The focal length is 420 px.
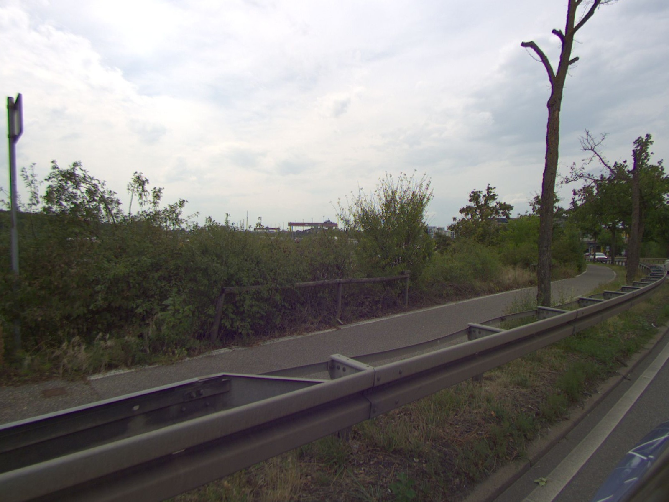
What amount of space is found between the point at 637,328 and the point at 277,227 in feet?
20.9

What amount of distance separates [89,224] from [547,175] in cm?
689

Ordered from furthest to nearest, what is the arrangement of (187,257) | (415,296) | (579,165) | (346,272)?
(579,165), (415,296), (346,272), (187,257)

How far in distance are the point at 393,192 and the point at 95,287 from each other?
6601mm

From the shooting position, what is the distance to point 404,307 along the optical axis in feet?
29.1

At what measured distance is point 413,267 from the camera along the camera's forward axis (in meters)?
9.70

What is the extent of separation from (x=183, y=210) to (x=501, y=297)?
890cm

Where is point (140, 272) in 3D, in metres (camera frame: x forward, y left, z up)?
(4.93, 2.36, -0.25)

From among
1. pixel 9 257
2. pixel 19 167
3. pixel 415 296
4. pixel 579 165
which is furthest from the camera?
pixel 579 165

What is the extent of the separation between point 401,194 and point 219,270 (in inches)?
230

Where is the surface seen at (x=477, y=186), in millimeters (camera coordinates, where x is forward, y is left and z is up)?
(35337, -11917, 5137)

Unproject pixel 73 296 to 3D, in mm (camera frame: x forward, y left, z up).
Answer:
(4193, 2727, -461)

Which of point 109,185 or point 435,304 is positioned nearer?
point 109,185

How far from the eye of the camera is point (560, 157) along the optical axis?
6.84 meters

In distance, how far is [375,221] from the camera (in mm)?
9241

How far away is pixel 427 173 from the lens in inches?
402

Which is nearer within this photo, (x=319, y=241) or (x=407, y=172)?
(x=319, y=241)

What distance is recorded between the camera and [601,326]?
6914 mm

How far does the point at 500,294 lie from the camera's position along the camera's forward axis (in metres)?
12.5

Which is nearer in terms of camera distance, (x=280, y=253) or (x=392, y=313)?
(x=280, y=253)

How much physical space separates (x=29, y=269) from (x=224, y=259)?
2.21m

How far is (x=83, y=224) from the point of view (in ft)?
17.3

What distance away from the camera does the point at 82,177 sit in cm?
521
